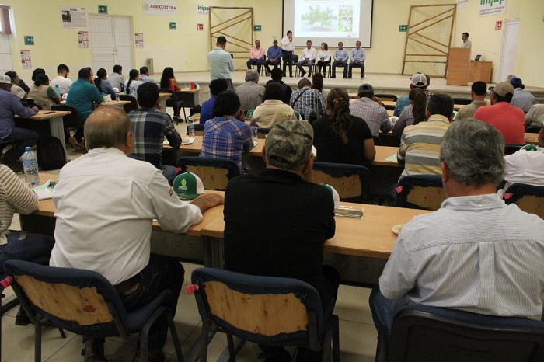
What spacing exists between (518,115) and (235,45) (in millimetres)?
12394

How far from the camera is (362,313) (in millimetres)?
2600

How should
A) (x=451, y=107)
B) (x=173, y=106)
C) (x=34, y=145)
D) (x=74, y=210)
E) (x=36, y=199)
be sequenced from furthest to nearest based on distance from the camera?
1. (x=173, y=106)
2. (x=34, y=145)
3. (x=451, y=107)
4. (x=36, y=199)
5. (x=74, y=210)

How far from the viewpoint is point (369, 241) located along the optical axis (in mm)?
1874

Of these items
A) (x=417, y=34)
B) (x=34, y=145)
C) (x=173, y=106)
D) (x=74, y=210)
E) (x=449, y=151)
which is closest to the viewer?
(x=449, y=151)

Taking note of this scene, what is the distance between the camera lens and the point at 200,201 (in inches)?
89.0

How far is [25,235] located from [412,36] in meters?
13.7

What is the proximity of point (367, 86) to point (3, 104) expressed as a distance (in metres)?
4.22

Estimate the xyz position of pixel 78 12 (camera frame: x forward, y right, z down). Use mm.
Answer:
(10836, -4753, -4161)

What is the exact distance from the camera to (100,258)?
68.0 inches

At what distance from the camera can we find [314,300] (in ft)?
4.74

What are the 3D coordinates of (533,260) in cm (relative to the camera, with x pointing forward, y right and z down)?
(126, 75, 23)

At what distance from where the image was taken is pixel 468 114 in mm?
4152

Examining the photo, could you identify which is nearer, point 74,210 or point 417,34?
point 74,210

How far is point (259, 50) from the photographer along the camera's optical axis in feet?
42.3

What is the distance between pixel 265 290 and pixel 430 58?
13846mm

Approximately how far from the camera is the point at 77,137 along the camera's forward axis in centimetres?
672

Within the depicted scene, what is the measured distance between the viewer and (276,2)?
569 inches

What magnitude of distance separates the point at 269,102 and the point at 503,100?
2.18 metres

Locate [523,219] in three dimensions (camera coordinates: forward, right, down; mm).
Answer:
(1279, 731, 112)

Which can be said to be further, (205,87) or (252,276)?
(205,87)

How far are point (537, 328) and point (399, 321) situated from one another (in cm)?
35

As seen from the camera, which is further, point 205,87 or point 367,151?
point 205,87
